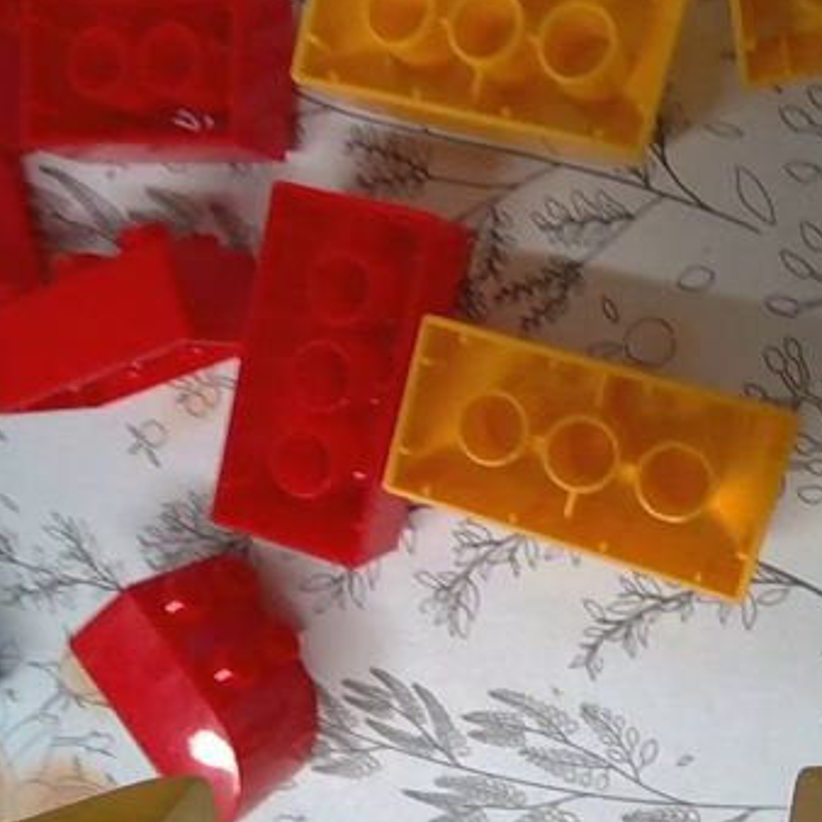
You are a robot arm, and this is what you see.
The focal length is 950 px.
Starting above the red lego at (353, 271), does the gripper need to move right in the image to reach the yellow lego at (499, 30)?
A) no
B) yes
B) yes
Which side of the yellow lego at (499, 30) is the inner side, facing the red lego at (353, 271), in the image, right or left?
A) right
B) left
B) left
